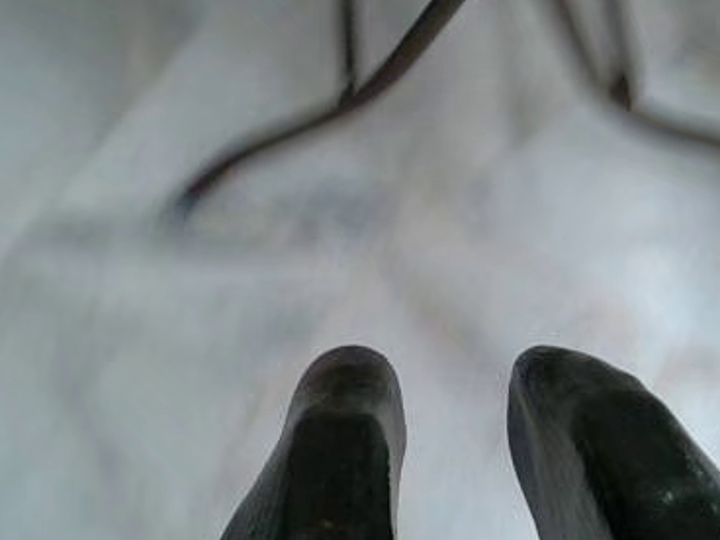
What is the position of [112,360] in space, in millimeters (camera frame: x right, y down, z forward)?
(-255, 94, 805)

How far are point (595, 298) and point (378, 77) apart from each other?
32.1cm

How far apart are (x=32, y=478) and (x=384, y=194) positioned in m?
0.461

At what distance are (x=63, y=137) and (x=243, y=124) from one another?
20.7 cm

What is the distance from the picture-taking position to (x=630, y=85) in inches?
30.00

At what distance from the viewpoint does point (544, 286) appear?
82.2cm

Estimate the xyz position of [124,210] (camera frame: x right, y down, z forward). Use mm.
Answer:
(-260, -65, 872)

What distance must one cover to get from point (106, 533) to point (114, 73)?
1.729ft

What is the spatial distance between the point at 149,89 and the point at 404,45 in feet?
1.214

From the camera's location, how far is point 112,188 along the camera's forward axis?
2.896 feet

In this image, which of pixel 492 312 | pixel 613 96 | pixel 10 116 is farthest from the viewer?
pixel 10 116

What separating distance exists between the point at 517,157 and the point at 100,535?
58.0 cm

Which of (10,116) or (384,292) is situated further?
(10,116)

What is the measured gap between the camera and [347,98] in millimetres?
746

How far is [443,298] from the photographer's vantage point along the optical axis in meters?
0.817

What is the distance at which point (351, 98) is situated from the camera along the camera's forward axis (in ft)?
2.444

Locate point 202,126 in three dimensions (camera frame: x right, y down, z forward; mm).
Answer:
(-179, -163, 906)

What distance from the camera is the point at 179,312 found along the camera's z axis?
824mm

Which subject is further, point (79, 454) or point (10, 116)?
point (10, 116)

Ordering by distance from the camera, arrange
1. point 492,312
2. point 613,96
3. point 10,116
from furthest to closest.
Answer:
point 10,116 → point 492,312 → point 613,96

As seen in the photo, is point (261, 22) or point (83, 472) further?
point (261, 22)

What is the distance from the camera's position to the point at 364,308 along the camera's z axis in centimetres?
81.4

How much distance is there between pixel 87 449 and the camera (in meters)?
0.758
